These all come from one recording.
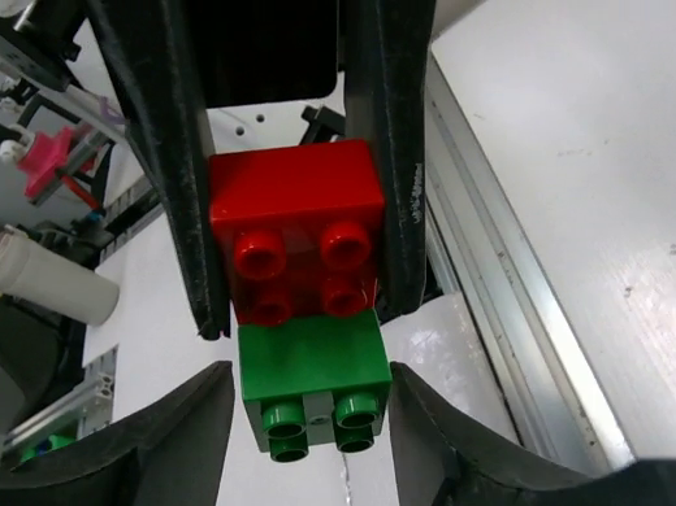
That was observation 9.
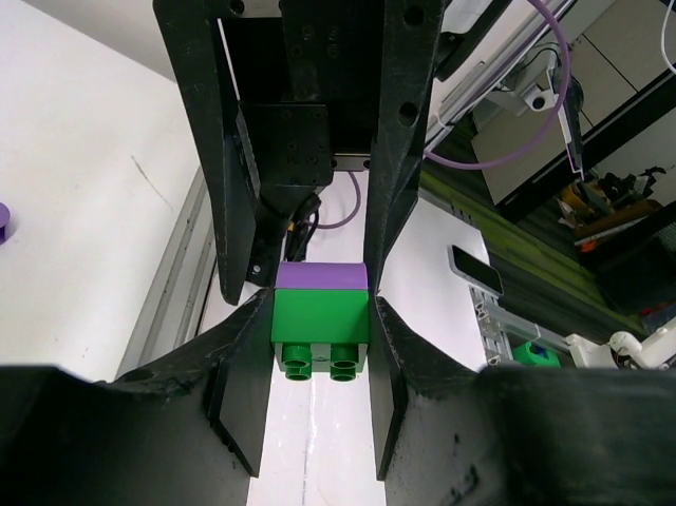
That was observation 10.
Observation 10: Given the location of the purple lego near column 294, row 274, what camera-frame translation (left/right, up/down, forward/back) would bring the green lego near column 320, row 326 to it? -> 0.4 in left / 0.6 in up / 0.3 in forward
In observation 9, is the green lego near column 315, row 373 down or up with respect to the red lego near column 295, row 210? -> down
